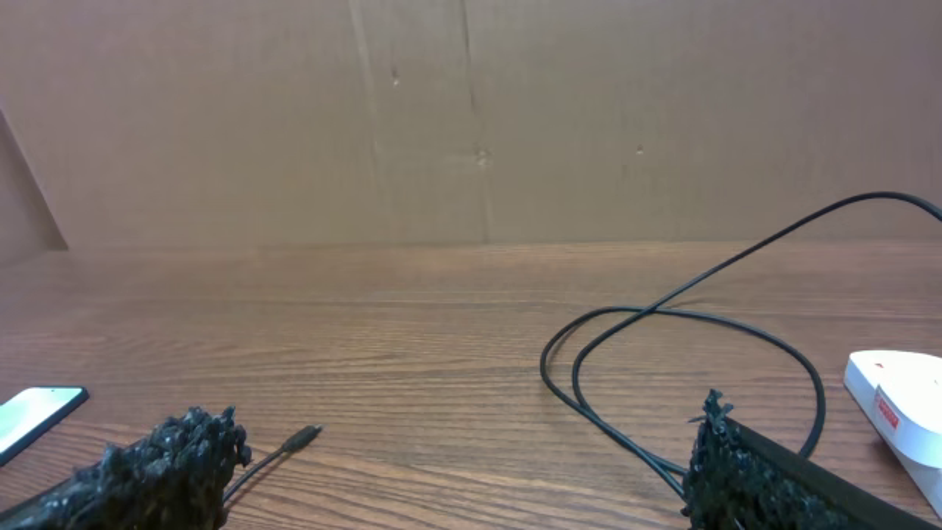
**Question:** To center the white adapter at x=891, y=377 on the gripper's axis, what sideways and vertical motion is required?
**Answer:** Right: 10.8 in, then down: 4.9 in

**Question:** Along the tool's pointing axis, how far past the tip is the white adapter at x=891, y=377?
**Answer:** 7.0 in

